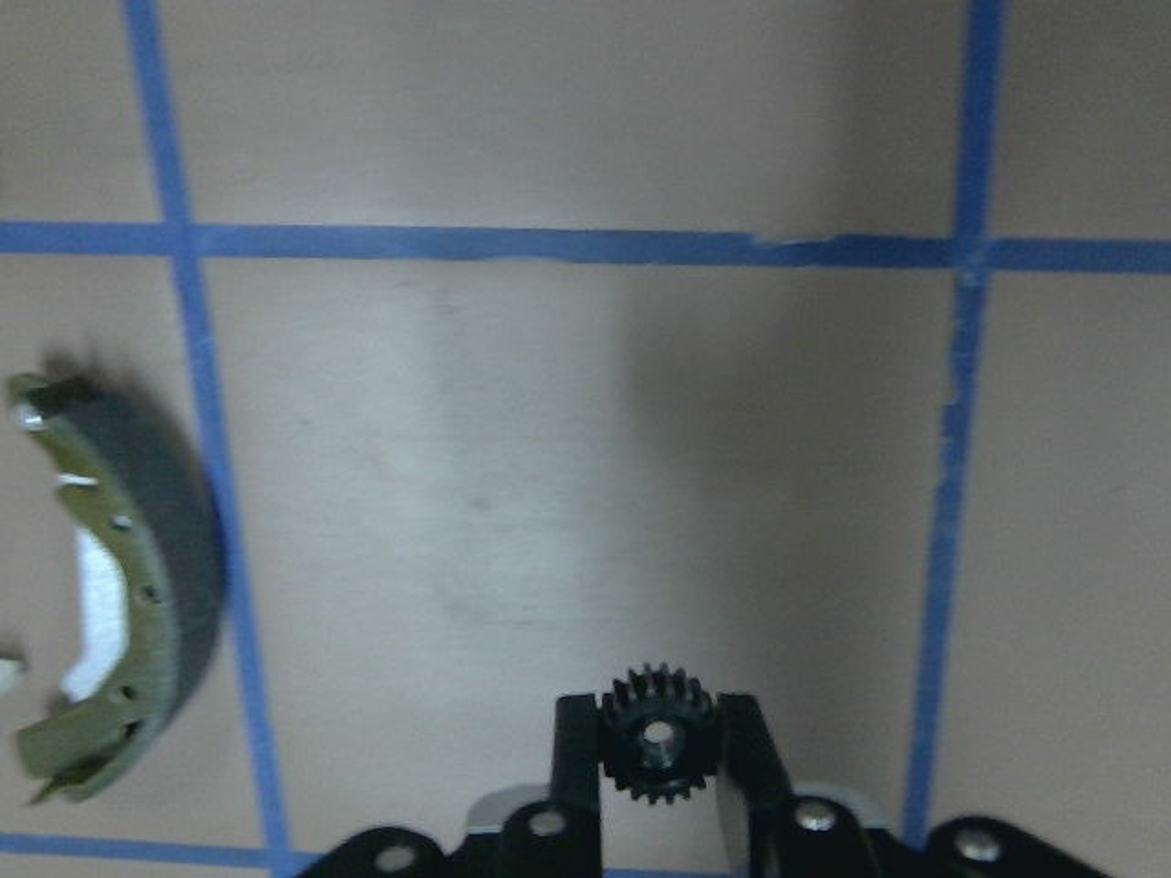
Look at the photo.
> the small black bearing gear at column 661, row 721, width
2.0 cm
